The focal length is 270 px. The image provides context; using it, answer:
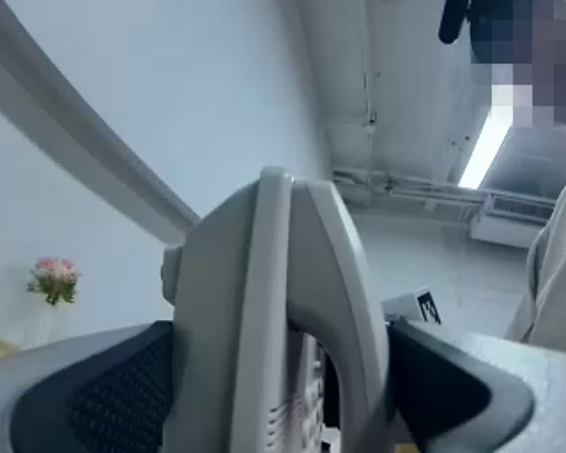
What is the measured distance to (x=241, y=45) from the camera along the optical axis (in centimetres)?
111.1

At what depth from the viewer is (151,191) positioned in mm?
1057

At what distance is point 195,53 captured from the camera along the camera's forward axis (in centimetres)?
88.6

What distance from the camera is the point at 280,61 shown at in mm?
1463

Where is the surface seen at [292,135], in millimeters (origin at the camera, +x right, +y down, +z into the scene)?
(66, -644, 1813)

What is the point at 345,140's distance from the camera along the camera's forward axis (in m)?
2.508

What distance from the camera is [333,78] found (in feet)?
6.398

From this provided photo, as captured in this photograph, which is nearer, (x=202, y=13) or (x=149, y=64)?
(x=149, y=64)

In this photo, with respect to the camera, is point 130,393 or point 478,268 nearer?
point 130,393

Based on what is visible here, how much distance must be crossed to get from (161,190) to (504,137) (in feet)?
7.189

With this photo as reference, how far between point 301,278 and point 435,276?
3.337 m

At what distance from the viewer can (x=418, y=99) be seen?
1.955 m

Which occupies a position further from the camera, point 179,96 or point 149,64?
point 179,96

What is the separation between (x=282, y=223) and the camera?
0.098 metres

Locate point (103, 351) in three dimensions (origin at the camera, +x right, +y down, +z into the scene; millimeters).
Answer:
(-60, 43, 78)

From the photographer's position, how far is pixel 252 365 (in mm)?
86

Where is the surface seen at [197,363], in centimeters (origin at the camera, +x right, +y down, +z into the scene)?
(-3.3, 5.4, 9.8)

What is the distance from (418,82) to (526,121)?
961mm

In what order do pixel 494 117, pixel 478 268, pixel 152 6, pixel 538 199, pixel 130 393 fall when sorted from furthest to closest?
pixel 478 268 > pixel 538 199 > pixel 494 117 > pixel 152 6 > pixel 130 393

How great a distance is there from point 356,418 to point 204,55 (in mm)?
1187

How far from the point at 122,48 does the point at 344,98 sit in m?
1.859

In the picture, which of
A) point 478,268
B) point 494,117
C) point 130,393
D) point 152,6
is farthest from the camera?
point 478,268

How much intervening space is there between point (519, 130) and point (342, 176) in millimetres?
1870
